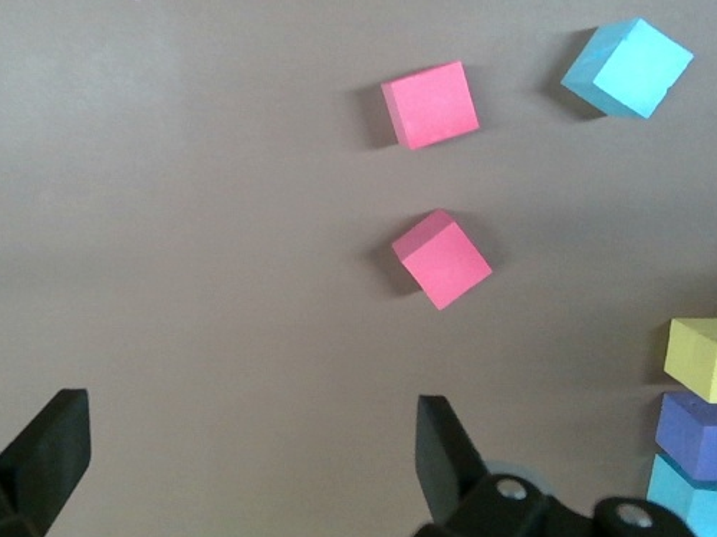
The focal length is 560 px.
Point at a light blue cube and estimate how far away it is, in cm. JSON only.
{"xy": [624, 71], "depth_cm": 45.9}
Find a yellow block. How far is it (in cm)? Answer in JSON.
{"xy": [704, 361], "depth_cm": 51.9}
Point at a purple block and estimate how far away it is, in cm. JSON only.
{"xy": [701, 435], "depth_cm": 52.9}
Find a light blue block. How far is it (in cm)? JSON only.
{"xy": [710, 507], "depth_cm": 54.0}
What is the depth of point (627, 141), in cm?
52.9
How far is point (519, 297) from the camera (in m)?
0.562
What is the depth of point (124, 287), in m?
0.565
